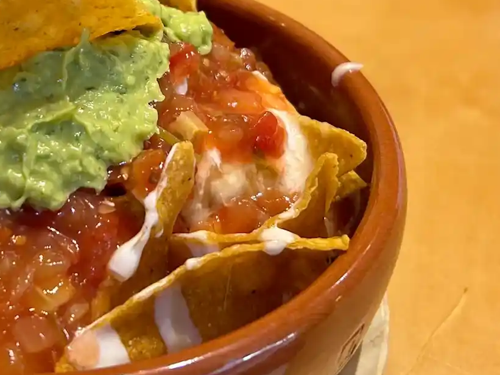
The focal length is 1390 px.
[request] How far away does the tortilla chip at pixel [187, 308] sit from the point where this was shot (cm)? No need to be exact. Tell me briefly.
[reply] The estimated depth of the tortilla chip at pixel [187, 308] from the camera is 32 cm.
